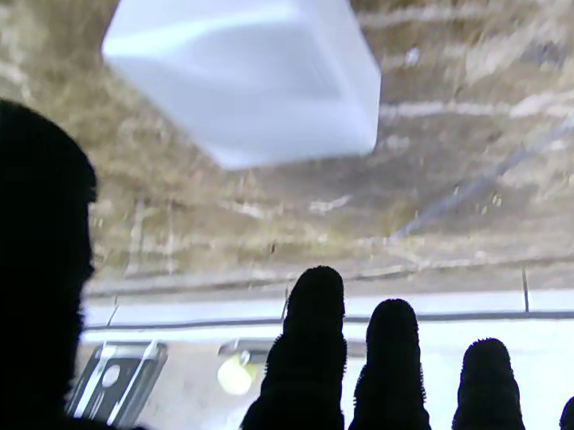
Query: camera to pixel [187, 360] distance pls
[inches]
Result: About 19.6 in from the camera.
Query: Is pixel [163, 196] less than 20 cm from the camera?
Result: Nope
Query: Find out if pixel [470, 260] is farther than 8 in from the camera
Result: Yep
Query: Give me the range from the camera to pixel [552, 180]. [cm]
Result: Depth: 20.5 cm.
